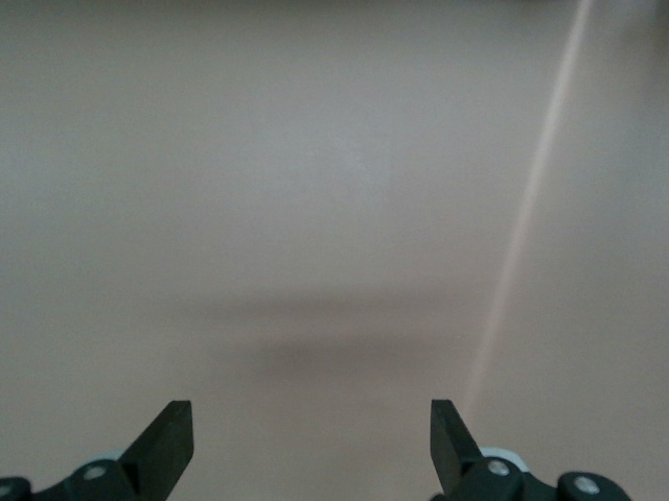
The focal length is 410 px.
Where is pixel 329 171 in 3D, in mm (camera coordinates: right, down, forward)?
(-11, -118, 575)

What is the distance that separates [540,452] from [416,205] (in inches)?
17.05

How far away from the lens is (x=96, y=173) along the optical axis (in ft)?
1.861

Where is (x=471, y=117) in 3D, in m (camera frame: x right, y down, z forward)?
(0.190, -0.195, 0.572)

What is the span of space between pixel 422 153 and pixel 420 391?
353mm

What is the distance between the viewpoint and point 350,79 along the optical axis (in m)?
0.563

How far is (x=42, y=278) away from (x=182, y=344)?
222 millimetres

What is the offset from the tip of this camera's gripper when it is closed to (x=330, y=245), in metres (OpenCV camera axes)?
(0.000, -0.076, 0.422)

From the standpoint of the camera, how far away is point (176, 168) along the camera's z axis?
569mm

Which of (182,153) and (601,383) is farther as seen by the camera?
(601,383)

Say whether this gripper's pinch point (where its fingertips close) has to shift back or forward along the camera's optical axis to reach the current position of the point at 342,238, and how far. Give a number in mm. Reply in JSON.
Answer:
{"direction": "forward", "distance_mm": 421}

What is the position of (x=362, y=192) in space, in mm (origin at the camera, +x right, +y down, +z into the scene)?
(35, -89, 579)

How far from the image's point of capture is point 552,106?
0.573 meters

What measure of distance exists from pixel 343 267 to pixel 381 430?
10.14 inches

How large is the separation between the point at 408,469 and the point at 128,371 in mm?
450

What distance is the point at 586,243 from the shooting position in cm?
59.4

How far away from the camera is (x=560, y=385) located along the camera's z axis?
2.018 feet

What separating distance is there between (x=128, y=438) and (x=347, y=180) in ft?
1.670

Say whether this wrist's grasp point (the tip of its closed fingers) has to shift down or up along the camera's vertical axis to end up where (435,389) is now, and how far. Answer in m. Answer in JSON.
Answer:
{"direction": "down", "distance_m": 0.142}

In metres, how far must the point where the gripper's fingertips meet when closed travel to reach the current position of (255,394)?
0.478

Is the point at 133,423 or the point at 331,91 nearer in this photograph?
the point at 331,91

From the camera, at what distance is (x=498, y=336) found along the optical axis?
23.81 inches

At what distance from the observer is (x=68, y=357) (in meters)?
0.593

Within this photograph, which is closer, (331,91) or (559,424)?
(331,91)

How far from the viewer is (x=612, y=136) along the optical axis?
1.900 feet
